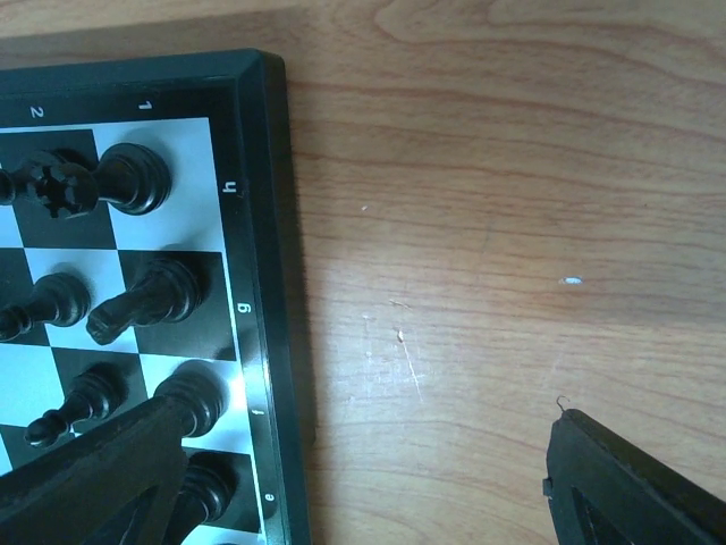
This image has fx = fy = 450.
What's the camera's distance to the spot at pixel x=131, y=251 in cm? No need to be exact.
12 centimetres.
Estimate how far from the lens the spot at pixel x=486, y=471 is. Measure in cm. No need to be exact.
14 centimetres.
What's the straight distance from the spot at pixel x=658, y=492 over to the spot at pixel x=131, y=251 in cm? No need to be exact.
13 centimetres.
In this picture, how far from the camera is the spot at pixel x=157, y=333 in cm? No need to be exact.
13 centimetres.
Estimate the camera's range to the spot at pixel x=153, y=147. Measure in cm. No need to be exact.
11 centimetres.
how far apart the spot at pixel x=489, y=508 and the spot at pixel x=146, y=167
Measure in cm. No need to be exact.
14 centimetres.
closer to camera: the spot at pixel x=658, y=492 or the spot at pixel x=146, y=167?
The spot at pixel x=658, y=492.
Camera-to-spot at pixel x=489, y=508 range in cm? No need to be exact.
14 centimetres.
